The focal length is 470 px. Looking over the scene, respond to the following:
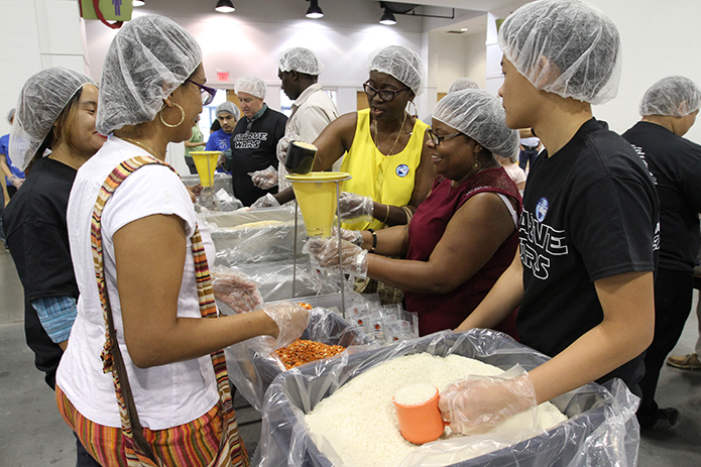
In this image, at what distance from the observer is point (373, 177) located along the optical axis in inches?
85.3

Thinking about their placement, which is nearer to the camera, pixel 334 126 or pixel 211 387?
pixel 211 387

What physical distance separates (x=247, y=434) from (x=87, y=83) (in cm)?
174

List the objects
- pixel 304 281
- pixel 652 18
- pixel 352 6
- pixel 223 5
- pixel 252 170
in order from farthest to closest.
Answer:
pixel 352 6 → pixel 223 5 → pixel 652 18 → pixel 252 170 → pixel 304 281

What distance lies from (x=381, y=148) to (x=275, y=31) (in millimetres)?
9028

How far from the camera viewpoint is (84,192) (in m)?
0.88

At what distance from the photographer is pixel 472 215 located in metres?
1.47

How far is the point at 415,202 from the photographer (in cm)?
218

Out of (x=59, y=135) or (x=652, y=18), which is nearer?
(x=59, y=135)

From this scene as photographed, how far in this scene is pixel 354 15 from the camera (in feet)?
34.9

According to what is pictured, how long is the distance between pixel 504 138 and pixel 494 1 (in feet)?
23.8

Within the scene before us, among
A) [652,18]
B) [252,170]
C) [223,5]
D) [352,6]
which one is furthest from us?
[352,6]

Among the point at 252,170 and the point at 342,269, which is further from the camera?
the point at 252,170

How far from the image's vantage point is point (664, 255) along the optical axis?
90.4 inches

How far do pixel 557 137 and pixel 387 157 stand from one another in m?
1.17

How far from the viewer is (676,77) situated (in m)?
2.62

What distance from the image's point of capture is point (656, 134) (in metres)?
2.33

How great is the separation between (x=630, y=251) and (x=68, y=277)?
1.38 meters

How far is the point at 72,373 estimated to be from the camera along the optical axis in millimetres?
998

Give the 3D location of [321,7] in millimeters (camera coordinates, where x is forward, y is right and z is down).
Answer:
(10383, -642, -4955)

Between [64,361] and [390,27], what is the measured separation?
1137 centimetres

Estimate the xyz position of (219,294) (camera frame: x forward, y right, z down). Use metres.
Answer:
(1.34, -0.37, 0.17)

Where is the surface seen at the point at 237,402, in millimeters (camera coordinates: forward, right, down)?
(2455, -586, 879)
